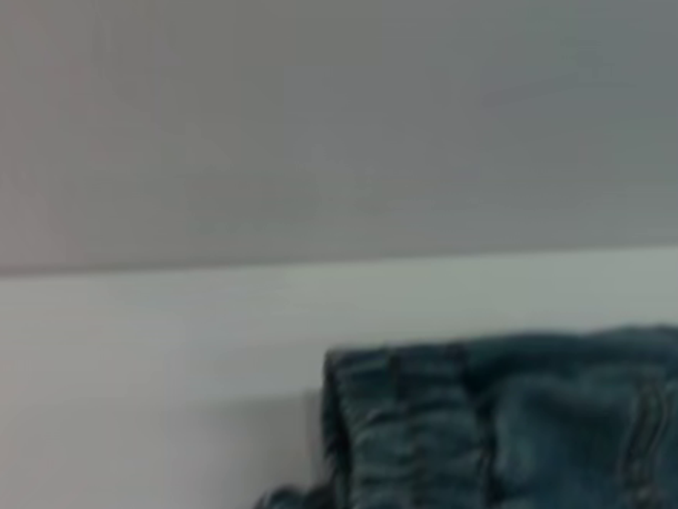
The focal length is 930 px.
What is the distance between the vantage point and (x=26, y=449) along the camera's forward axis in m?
0.293

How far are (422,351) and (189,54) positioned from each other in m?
0.124

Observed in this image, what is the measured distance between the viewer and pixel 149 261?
368 mm

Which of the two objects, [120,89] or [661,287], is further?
[661,287]

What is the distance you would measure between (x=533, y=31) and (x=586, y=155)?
68 mm

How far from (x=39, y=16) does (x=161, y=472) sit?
0.487 ft

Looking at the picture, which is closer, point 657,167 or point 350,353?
point 350,353

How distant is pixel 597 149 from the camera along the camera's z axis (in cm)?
37.3

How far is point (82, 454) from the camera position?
295 millimetres

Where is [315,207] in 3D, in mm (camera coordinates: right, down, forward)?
(-9, -18, 366)

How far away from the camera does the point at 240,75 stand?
31.6 cm

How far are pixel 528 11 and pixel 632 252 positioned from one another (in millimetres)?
135

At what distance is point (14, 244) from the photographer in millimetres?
351

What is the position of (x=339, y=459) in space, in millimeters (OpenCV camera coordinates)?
(0, 58, 265)

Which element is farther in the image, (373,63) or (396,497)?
(373,63)

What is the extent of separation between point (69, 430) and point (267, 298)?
0.093 meters

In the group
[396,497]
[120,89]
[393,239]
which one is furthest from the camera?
[393,239]

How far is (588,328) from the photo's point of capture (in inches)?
14.50

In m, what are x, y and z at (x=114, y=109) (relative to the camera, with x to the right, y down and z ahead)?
(-0.077, -0.050, 0.316)

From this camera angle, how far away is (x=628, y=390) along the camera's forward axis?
0.282 m

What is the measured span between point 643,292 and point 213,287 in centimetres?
17.3

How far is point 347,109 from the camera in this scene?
0.335 meters

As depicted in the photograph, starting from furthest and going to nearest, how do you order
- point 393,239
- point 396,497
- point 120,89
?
point 393,239 > point 120,89 > point 396,497
